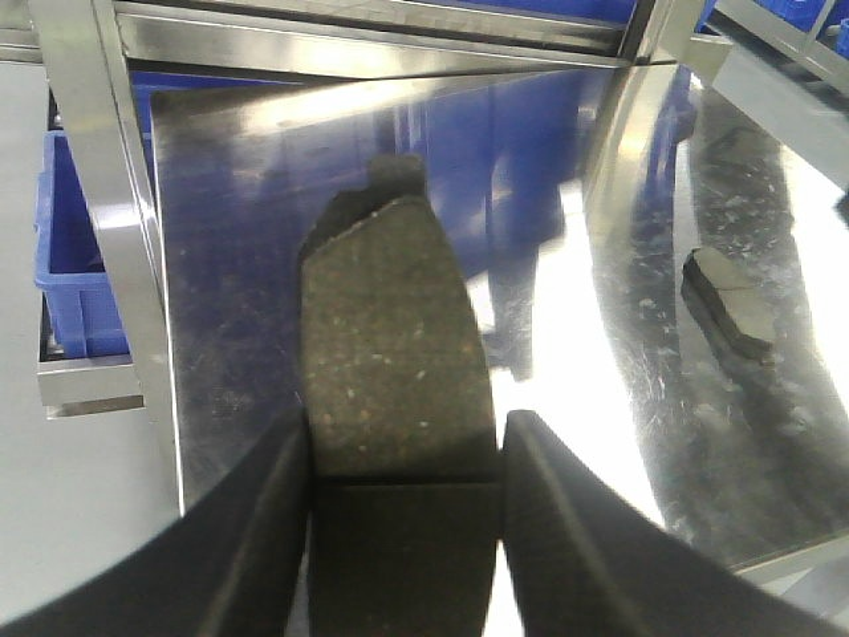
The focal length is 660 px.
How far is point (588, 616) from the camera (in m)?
0.075
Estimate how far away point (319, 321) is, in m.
0.109
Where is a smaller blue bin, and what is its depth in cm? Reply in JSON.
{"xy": [72, 279], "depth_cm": 88.0}
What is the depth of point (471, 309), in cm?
11.3
